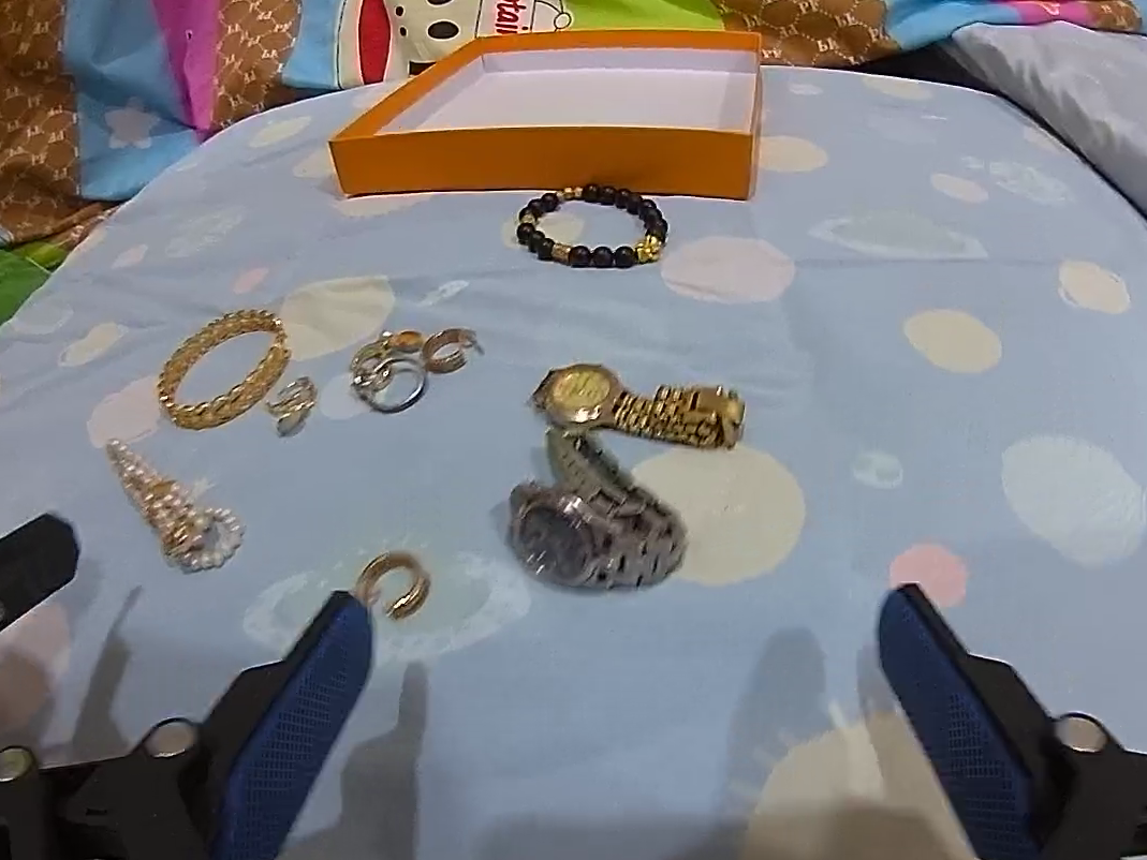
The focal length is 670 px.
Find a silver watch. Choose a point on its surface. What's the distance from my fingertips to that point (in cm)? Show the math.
Where the fingertips would meet: pixel (631, 602), depth: about 12.9 cm
Silver watch: pixel (596, 528), depth: about 14.4 cm
Ahead = object depth - fingertip depth = 14.4 - 12.9 = 1.5 cm
Right of the fingertips: about -0.8 cm
Down from the fingertips: about -1.3 cm
Straight-line distance = sqrt(ahead^2 + right^2 + down^2) = sqrt(1.5^2 + (-0.8)^2 + (-1.3)^2) = 2.1 cm
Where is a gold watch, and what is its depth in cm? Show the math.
Pixel: (577, 397)
Opposite edges: (535, 390), (742, 418)
Apparent size = sqrt((742 - 535)^2 + (418 - 390)^2) = 209 px
Actual size: about 6.1 cm
Depth = focal length * actual size / apparent size = 670 * 6.1 / 209 = 19.6 cm
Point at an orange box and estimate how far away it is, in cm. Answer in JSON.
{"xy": [535, 110], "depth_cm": 37.5}
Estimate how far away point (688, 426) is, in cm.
17.6
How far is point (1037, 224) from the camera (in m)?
0.259
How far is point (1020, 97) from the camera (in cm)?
37.0
